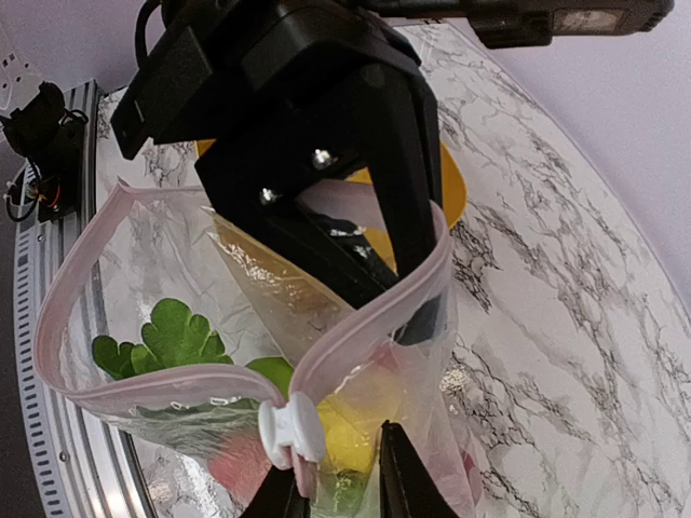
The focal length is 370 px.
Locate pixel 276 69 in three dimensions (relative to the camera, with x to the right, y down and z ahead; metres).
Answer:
(-0.012, -0.036, 0.066)

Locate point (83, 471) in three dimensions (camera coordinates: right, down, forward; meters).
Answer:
(-0.251, 0.213, 0.267)

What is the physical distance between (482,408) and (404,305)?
292mm

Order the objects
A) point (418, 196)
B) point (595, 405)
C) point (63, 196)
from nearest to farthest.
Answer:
point (418, 196) → point (595, 405) → point (63, 196)

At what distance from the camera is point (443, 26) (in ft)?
2.150

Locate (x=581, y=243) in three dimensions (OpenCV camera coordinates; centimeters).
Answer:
(32.3, -1.7, 41.9)

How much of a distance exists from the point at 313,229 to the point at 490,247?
13.63 inches

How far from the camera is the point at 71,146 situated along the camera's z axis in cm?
42.5

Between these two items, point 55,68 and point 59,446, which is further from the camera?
point 55,68

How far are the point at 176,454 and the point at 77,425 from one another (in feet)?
0.384

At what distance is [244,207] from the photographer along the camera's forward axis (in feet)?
0.356

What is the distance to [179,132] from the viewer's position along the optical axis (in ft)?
0.273

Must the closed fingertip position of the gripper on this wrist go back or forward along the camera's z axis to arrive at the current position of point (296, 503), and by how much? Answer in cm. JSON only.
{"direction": "back", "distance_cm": 2.7}

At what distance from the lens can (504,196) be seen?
0.444 m

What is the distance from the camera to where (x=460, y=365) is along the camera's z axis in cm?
34.3

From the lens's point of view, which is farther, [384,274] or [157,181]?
[157,181]

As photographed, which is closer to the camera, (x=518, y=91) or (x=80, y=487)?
(x=80, y=487)

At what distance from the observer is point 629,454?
0.292 m

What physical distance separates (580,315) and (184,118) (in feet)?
1.470

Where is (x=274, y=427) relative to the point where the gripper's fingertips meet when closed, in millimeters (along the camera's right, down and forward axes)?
(-15, -13, -17)

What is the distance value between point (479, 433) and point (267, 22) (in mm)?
362

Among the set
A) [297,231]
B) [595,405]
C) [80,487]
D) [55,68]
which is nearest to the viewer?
[297,231]

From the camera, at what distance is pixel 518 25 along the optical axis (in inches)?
2.97

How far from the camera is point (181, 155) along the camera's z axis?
0.453m

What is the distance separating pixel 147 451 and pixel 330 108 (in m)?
0.346

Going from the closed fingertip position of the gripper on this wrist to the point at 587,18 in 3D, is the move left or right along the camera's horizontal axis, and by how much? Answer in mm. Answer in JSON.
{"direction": "right", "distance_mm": 65}

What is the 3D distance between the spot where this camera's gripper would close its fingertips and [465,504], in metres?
0.270
